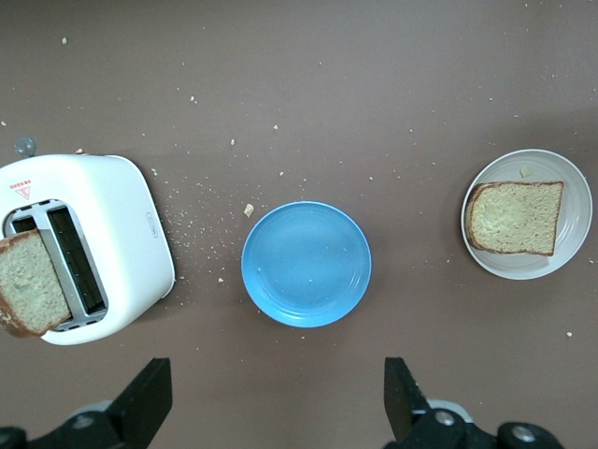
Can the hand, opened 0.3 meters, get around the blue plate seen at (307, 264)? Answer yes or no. yes
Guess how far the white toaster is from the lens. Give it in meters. around 0.418 meters
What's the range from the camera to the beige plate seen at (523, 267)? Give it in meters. around 0.559 meters
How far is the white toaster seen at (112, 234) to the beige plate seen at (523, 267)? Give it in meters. around 0.585 meters
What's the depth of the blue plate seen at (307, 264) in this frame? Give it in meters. around 0.569 meters
